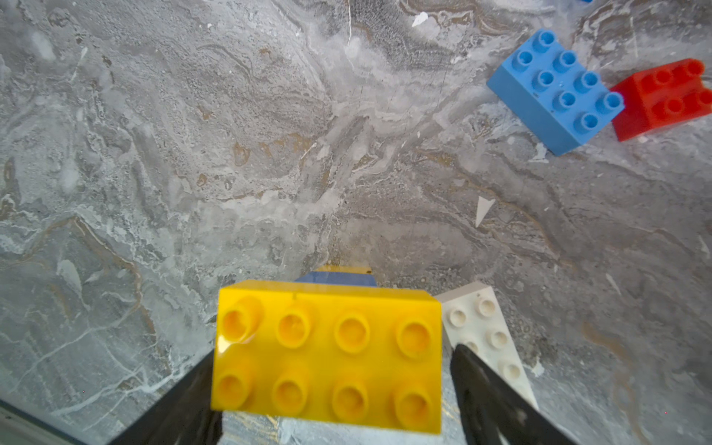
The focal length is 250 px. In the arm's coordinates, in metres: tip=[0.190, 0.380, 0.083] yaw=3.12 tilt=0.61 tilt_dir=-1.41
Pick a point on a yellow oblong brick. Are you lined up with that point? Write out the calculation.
Yellow oblong brick: at (327, 347)
Going straight down, the gripper lands at: (343, 361)
Error right in the picture ≈ 0.000 m
Error up in the picture ≈ 0.016 m
Picture right, in the arm's axes = (cos(yaw), sin(yaw)) = (cos(3.12), sin(3.12)) = (-1.000, 0.022)
Picture up, in the arm's axes = (-sin(yaw), cos(yaw)) = (-0.022, -1.000)
Move = error right · picture right + error up · picture up = 0.000 · (-1.000, 0.022) + 0.016 · (-0.022, -1.000) = (0.000, -0.016) m
Target = tip + move = (0.190, 0.380) + (0.000, -0.016) = (0.190, 0.364) m
Distance to move = √(0.000² + (-0.016)²) = 0.016 m
Lined up (within 0.02 m)? 0.016 < 0.02, so yes
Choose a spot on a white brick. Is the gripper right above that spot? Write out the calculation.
White brick: at (481, 320)
Going straight down, the gripper lands at: (343, 361)
Error right in the picture ≈ 0.070 m
Error up in the picture ≈ 0.006 m
Picture right, in the arm's axes = (cos(yaw), sin(yaw)) = (cos(3.12), sin(3.12)) = (-1.000, 0.022)
Picture up, in the arm's axes = (-sin(yaw), cos(yaw)) = (-0.022, -1.000)
Move = error right · picture right + error up · picture up = 0.070 · (-1.000, 0.022) + 0.006 · (-0.022, -1.000) = (-0.070, -0.004) m
Target = tip + move = (0.190, 0.380) + (-0.070, -0.004) = (0.120, 0.376) m
Distance to move = √((-0.070)² + (-0.004)²) = 0.070 m
Lined up (within 0.02 m)? 0.070 ≥ 0.02, so no
